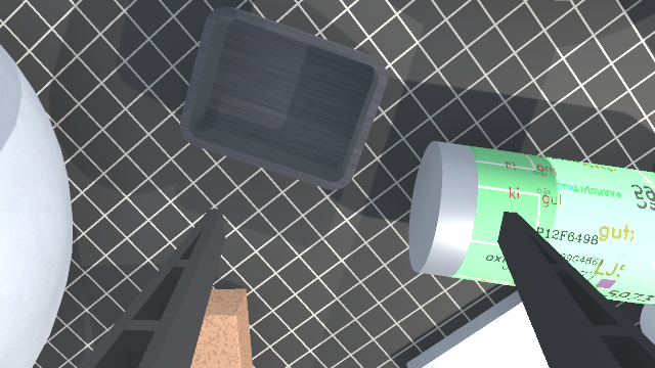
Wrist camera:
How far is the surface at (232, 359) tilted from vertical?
89 deg
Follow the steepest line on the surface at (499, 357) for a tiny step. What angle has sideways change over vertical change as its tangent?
90 deg
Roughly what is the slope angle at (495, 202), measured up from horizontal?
28 deg
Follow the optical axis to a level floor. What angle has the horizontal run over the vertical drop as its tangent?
16 deg
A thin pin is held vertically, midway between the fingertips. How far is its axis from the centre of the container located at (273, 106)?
4.3 centimetres
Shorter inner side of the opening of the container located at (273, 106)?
5.5 centimetres
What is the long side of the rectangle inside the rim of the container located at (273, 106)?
7.4 centimetres
